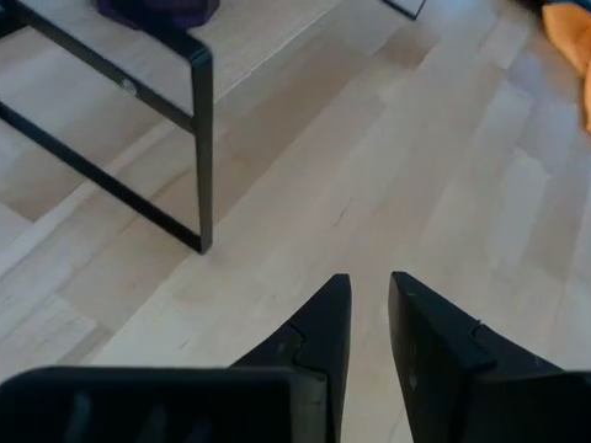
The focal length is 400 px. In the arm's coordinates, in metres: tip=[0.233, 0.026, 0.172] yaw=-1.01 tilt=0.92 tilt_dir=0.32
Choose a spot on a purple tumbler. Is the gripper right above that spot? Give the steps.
Purple tumbler: at (195, 17)
Going straight down, the gripper lands at: (269, 391)
Error right in the image: about -0.070 m
Error up in the image: about 0.143 m
Image right, in the arm's axes = (cos(yaw), sin(yaw)) = (cos(-1.01), sin(-1.01)) = (0.532, -0.847)
Image up, in the arm's axes = (-sin(yaw), cos(yaw)) = (0.847, 0.532)
Move = error right * image right + error up * image up = -0.070 * (0.532, -0.847) + 0.143 * (0.847, 0.532) = (0.084, 0.135) m
Target = tip + move = (0.233, 0.026) + (0.084, 0.135) = (0.317, 0.161) m
Distance to move = sqrt(0.084^2 + 0.135^2) = 0.159 m
Lined up (within 0.02 m)? 0.159 >= 0.02, so no
